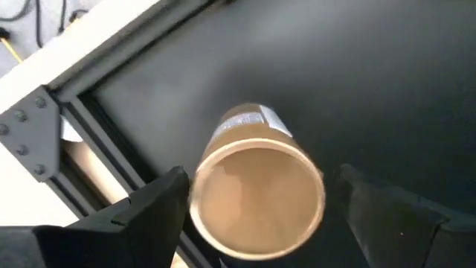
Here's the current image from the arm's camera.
- wrist view, how much up or down to line the jaws with the tan-lidded spice jar at pixel column 256, row 193?
- Looks like 0.8 cm down.
- How far do I need to slide sideways to line up with the tan-lidded spice jar at pixel column 256, row 193?
- 0.2 cm left or so.
- Depth estimate for the tan-lidded spice jar at pixel column 256, row 193, please.
- The depth is 11.2 cm.
